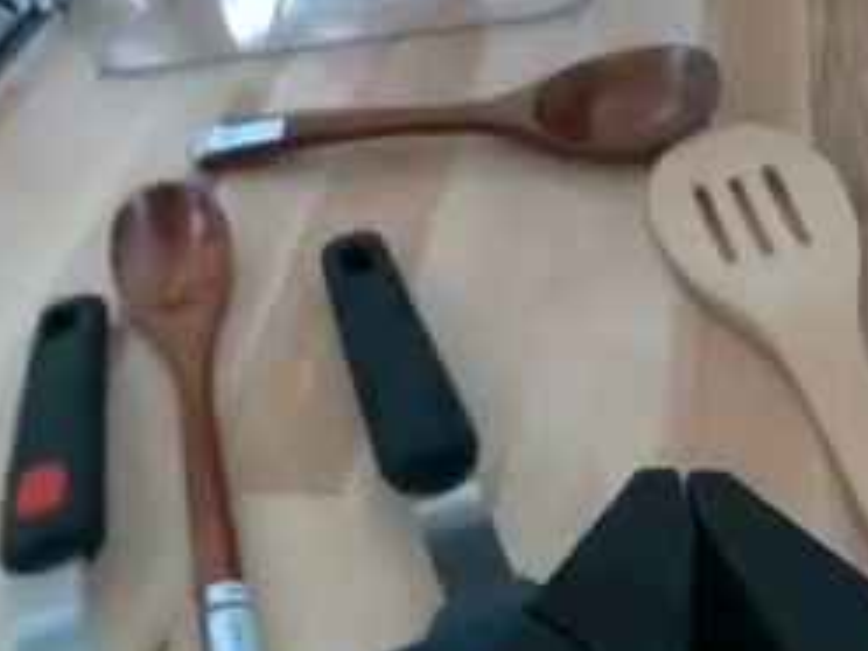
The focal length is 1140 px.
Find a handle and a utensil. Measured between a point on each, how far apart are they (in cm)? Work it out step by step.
Handle: pixel (54, 491), depth ≈ 29.2 cm
Utensil: pixel (169, 229), depth ≈ 38.9 cm
Gap across the image ≈ 7.5 cm
Depth gap = 38.9 − 29.2 = 9.7 cm
Total distance = √(gap across the image² + depth gap²) = √(7.5² + 9.7²) = 12.3 cm
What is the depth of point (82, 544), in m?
0.284
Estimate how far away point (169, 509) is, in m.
0.318
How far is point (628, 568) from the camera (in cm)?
8.0
